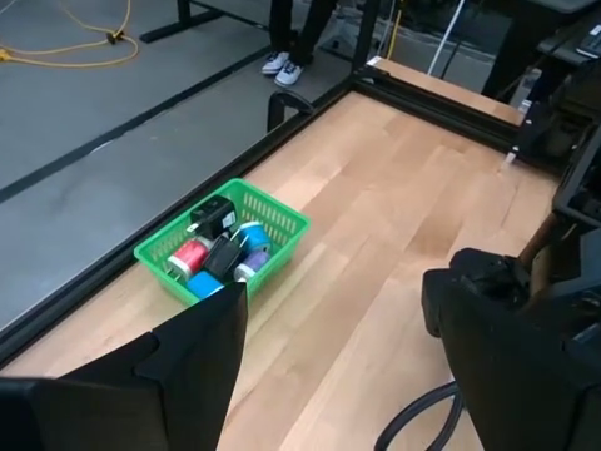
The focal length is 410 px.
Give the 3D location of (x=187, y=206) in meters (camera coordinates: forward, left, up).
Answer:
(0.496, 0.138, 0.024)

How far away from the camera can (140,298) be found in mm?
421

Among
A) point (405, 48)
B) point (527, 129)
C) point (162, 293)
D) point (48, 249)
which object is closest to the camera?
point (162, 293)

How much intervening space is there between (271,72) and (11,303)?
1813 millimetres

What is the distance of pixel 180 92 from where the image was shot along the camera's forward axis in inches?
89.59

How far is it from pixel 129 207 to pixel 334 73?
1581 millimetres

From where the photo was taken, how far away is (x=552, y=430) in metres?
0.064

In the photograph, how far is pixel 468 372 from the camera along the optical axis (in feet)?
0.292

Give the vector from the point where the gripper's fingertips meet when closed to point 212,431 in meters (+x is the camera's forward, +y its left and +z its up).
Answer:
(-0.029, 0.029, -0.021)

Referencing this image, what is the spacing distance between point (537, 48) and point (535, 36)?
0.027 metres

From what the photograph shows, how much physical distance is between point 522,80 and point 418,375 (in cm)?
84.9

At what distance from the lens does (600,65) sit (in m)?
0.540

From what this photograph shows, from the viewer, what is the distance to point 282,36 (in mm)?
2532

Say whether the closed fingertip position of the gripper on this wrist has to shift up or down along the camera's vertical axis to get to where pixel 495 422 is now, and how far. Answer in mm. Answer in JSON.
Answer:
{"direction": "down", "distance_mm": 19}

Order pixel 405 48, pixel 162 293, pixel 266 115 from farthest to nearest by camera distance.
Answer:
pixel 405 48
pixel 266 115
pixel 162 293

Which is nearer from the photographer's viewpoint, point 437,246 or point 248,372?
point 248,372

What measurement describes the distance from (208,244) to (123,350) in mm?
376

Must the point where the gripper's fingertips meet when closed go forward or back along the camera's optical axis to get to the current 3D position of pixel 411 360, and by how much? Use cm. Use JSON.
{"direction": "forward", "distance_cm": 29.8}

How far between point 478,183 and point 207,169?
144.0 centimetres

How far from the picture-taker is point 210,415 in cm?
7.9

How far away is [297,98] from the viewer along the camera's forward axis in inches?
25.86

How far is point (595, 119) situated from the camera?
57.7cm

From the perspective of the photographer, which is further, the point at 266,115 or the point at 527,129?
the point at 266,115

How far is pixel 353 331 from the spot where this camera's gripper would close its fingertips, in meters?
0.330

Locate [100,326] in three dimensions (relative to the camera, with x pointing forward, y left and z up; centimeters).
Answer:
(39.6, 19.6, -9.9)

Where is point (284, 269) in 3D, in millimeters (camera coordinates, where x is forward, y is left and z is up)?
(467, 18, -51)

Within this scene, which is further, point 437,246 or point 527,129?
point 527,129
